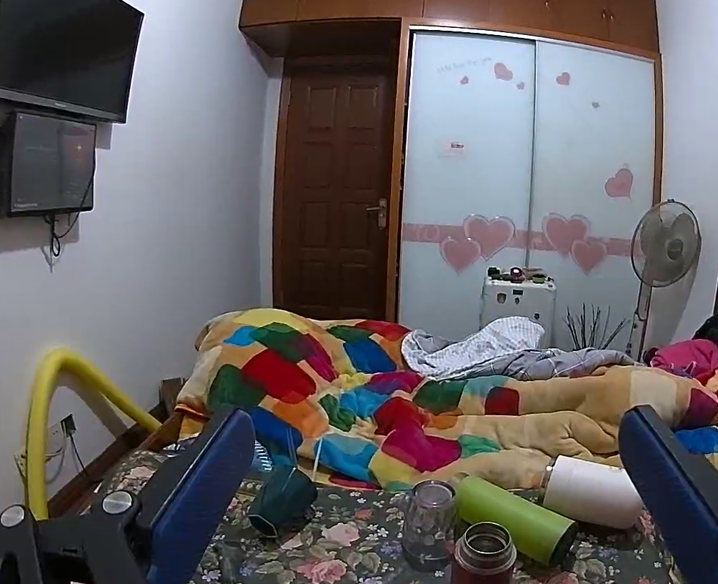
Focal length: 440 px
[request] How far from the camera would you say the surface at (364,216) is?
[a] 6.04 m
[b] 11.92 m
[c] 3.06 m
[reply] [c]
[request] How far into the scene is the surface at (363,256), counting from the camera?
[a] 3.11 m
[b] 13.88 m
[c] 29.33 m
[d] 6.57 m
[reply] [a]
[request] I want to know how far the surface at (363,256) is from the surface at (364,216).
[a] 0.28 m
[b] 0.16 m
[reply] [a]
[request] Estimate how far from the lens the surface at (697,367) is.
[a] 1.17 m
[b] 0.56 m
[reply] [a]
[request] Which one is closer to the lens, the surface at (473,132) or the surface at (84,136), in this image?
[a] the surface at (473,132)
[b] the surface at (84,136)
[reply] [b]
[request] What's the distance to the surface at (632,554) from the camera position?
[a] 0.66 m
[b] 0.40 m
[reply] [b]
